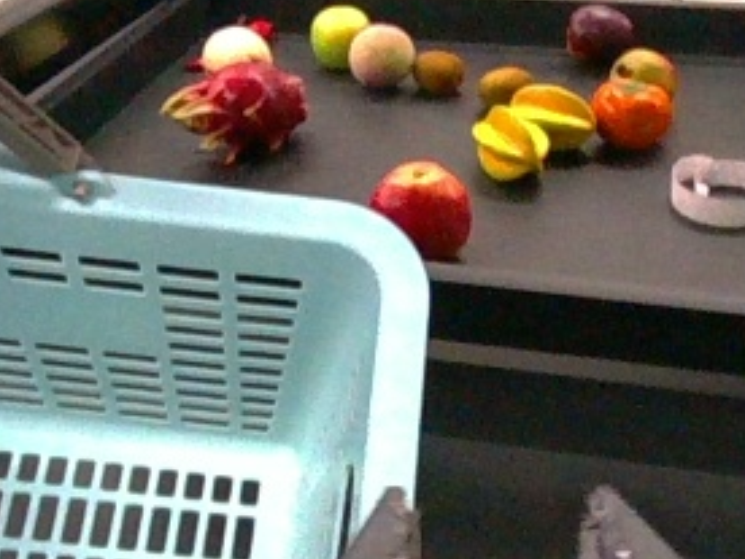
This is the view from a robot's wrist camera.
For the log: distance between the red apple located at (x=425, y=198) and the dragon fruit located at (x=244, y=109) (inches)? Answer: Best guess: 11.0 in.
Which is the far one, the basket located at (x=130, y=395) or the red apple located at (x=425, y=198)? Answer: The red apple, it's more distant.
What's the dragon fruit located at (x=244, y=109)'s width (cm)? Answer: I'd put it at 9.2 cm.
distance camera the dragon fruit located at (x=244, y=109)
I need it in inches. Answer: That's 44.7 in.
